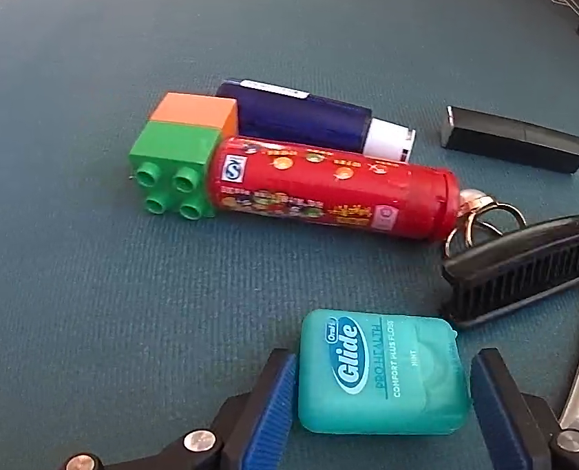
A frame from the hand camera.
### Give an estimate of the distance between the black bar-shaped case at <513, 142> and the red tube at <327, 194>.
approximately 112mm

### Depth-wise, which is further back, the surface at <416, 407> or the green-and-orange brick at <175, 157>?
the green-and-orange brick at <175, 157>

### What's the depth to the black bar-shaped case at <513, 142>?
approximately 187mm

### Work out how far the red tube at <327, 194> is from the camera's viewpoint.
approximately 145mm

### Is the teal Glide floss box at <381, 372> or the blue-green table mat at <44, 342> the nearer one?
the teal Glide floss box

